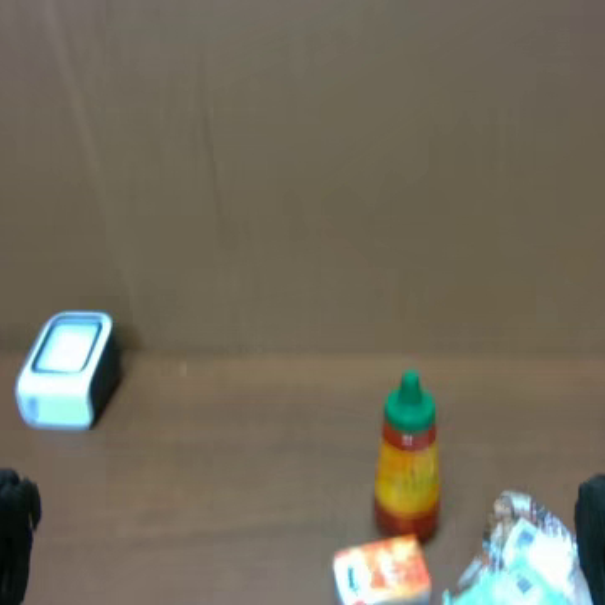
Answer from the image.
[request] Give the straight-line distance between the green cap and the tool tip. (Unit: inches) Tell me briefly.
[reply] 13.4 inches from the fingertips.
[request] Sideways move to line up with the bottle, please. (Unit: inches) Tell me briefly.
[reply] I'd say 2.9 inches right.
[request] How far does the TCP still need to travel forward to reach the level of the bottle, in inches? Tell me briefly.
[reply] Still 10.8 inches.
